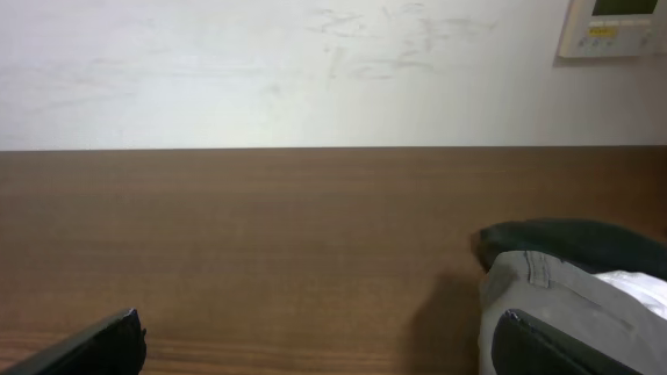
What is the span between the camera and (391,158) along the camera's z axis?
1.961ft

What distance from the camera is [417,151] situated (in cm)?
61.9

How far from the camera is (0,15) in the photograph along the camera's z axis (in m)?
0.528

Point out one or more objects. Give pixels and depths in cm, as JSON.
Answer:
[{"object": "wall panel", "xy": [631, 15], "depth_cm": 53.4}]

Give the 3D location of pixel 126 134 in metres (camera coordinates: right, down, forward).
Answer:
(-0.352, -0.091, 0.623)

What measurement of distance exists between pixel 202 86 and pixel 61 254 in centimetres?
31.4

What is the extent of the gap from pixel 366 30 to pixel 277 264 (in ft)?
1.191

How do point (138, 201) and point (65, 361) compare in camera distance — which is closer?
point (65, 361)

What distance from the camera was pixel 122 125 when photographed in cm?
61.6

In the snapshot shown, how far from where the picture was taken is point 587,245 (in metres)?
0.373

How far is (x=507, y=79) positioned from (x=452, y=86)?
82 millimetres

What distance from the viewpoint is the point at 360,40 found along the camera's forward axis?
554mm

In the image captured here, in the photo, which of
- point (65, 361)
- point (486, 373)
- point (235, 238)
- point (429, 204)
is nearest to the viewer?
point (65, 361)

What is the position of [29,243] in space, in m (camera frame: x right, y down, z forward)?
(-0.345, 0.063, 0.409)

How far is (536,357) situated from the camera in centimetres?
7.9

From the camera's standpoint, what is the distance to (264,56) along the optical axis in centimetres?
56.3

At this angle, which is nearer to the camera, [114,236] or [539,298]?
[539,298]

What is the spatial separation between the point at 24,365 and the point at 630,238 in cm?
46.1
